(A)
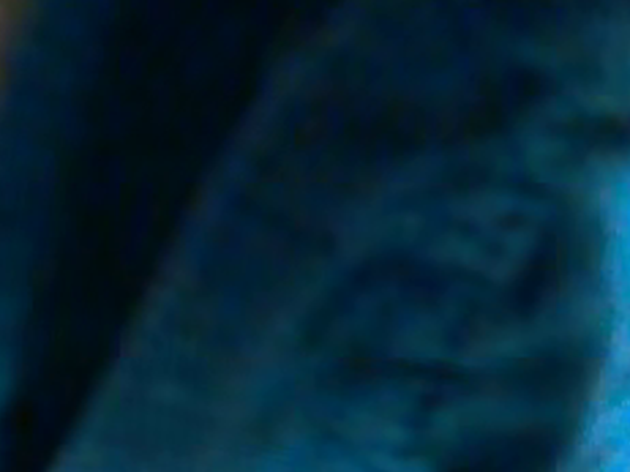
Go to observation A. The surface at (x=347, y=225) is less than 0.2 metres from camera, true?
yes
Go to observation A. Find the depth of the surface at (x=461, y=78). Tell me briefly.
Estimated at 0.135 metres.
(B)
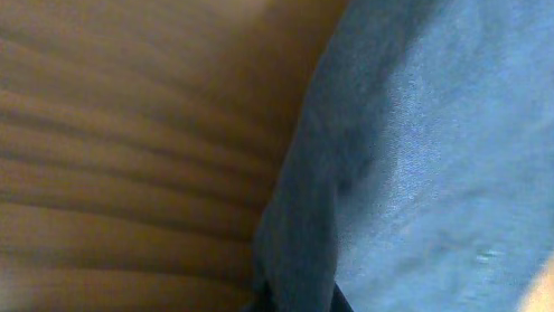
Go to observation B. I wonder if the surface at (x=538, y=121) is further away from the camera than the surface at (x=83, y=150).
yes
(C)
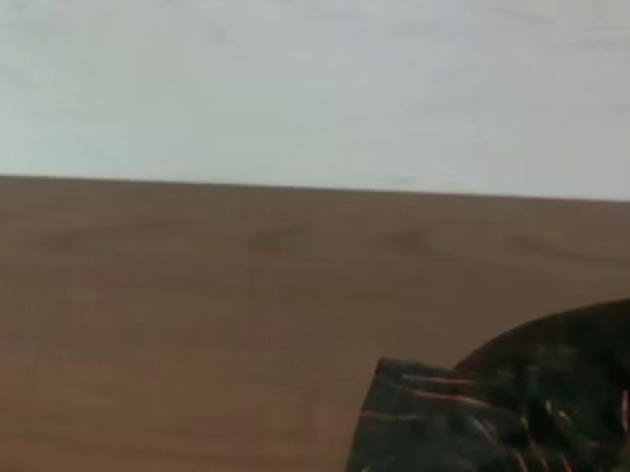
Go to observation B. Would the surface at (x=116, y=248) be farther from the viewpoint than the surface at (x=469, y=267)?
no
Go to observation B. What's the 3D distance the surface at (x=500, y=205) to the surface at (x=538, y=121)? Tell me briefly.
It's about 0.075 metres.
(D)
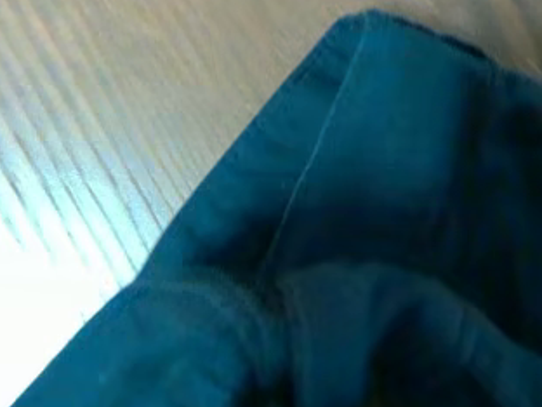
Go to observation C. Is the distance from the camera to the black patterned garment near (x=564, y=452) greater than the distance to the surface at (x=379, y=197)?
no
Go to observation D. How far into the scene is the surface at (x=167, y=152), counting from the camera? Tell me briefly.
0.177 metres, roughly.
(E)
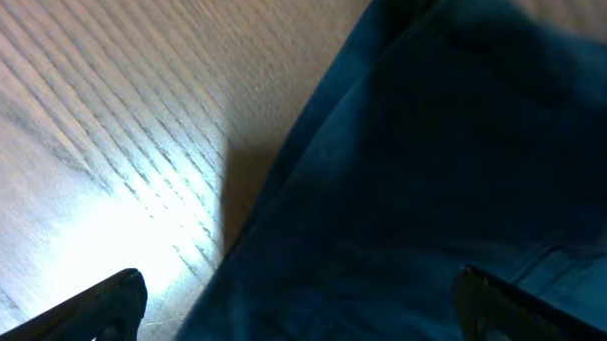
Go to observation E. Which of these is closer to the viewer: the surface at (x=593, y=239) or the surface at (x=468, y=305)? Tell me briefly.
Should be the surface at (x=468, y=305).
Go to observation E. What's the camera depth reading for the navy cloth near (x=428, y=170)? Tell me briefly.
It's roughly 0.149 metres from the lens.
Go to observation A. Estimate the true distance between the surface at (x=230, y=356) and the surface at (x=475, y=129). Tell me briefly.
Looks like 0.050 metres.
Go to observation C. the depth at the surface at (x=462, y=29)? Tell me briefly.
Estimated at 0.564 metres.
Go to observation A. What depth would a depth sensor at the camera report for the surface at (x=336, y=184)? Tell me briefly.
0.126 metres from the camera.
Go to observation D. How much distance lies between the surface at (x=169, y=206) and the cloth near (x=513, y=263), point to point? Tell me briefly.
~0.112 metres
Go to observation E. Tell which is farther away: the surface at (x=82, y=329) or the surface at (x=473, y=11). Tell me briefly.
That's the surface at (x=473, y=11).
